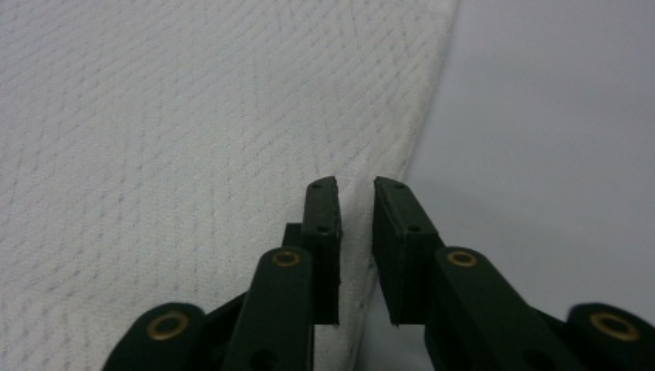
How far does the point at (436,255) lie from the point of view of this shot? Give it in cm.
6.8 centimetres

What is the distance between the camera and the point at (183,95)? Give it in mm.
134 millimetres

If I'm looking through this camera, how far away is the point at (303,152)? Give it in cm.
12.2 centimetres

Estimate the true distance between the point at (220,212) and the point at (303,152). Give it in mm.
36 millimetres

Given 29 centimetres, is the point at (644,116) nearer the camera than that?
yep

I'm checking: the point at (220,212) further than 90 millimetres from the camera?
yep

